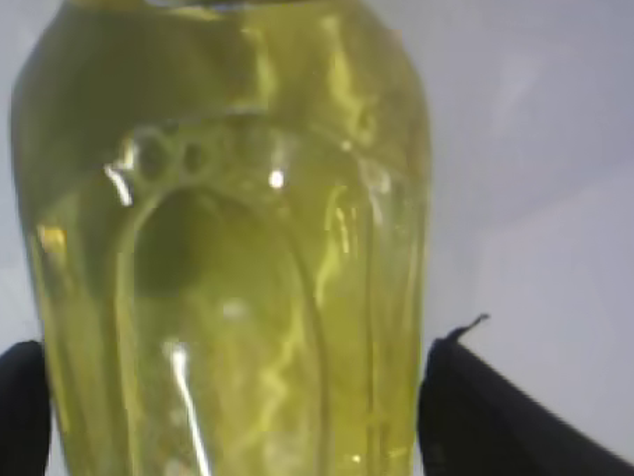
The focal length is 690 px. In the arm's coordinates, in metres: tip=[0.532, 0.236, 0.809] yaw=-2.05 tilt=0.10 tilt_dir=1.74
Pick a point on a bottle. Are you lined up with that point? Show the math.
Bottle: pixel (221, 124)
Spot straight below the gripper: (249, 271)
Error right in the picture ≈ -0.006 m
Error up in the picture ≈ 0.040 m
Picture right, in the arm's axes = (cos(yaw), sin(yaw)) = (cos(-2.05), sin(-2.05)) = (-0.461, -0.887)
Picture up, in the arm's axes = (-sin(yaw), cos(yaw)) = (0.887, -0.461)
Move = error right * picture right + error up * picture up = -0.006 * (-0.461, -0.887) + 0.040 * (0.887, -0.461) = (0.038, -0.013) m
New position = tip + move = (0.532, 0.236) + (0.038, -0.013) = (0.570, 0.223) m
Distance to move = sqrt(0.038^2 + (-0.013)^2) = 0.040 m
Lined up (within 0.02 m)? 0.040 >= 0.02, so no
